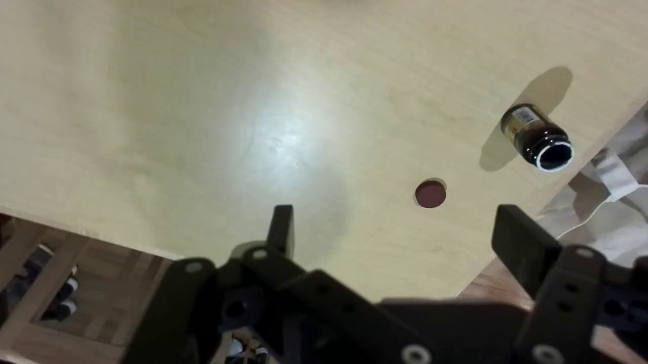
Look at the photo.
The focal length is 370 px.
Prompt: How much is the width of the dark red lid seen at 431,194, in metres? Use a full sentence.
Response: In reality, the dark red lid seen at 431,194 is 0.043 metres wide.

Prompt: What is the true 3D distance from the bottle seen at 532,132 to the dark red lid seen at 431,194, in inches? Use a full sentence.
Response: A string stretched from the bottle seen at 532,132 to the dark red lid seen at 431,194 would measure 5.9 inches.

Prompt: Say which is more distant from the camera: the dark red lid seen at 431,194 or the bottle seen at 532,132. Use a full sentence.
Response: As for the dark red lid seen at 431,194 and the bottle seen at 532,132, the farther away is the dark red lid.

